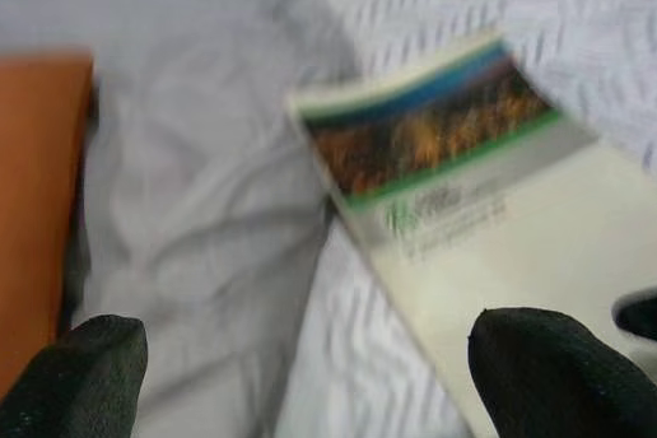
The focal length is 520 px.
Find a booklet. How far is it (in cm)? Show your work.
Position in the image: (478, 200)
Edge pixels: (383, 288), (633, 163)
Size in the image = √((633 - 383)² + (288 - 163)²) = 280 px
Physical size ≈ 20.2 cm
Depth = focal length · physical size / size in the image = 520 · 20.2 / 280 = 37.5 cm
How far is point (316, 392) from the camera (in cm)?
32.9
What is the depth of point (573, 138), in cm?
38.1
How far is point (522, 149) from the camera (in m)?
0.384
